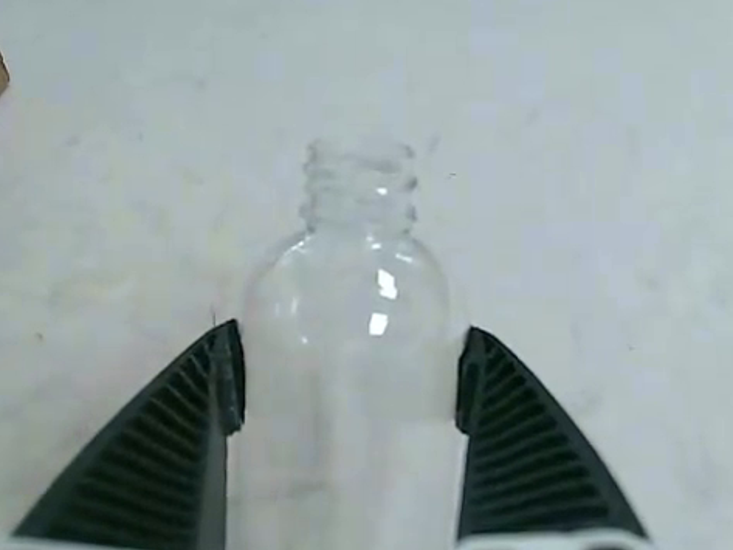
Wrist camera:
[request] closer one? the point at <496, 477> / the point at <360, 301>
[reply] The point at <496, 477>.
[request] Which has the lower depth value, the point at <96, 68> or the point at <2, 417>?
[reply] The point at <2, 417>.
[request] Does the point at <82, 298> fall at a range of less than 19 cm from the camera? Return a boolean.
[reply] False
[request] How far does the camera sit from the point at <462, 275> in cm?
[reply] 23.0 cm.
